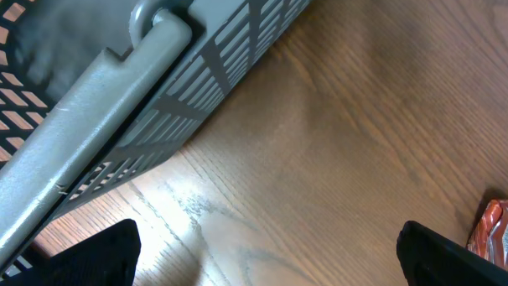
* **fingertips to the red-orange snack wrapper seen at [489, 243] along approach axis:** 16.8 cm
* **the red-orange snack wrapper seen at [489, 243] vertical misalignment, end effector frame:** 18.4 cm down
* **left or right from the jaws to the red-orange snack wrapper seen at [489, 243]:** right
